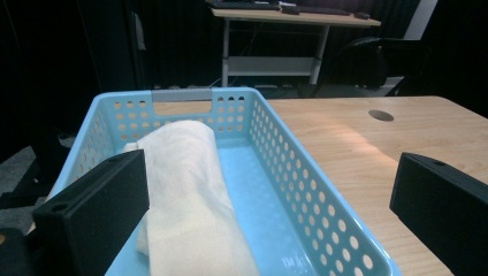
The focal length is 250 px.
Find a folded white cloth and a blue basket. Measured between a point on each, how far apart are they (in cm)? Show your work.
Folded white cloth: pixel (190, 196), depth ≈ 22.9 cm
Blue basket: pixel (322, 196), depth ≈ 21.5 cm
Difference across the image ≈ 11.7 cm
Depth difference = 22.9 - 21.5 = 1.4 cm
Straight-line distance = sqrt(difference across the image^2 + depth difference^2) = sqrt(11.7^2 + 1.4^2) = 11.8 cm
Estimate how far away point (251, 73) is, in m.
2.002
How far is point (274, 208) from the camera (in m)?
0.286
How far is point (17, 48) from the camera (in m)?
0.910
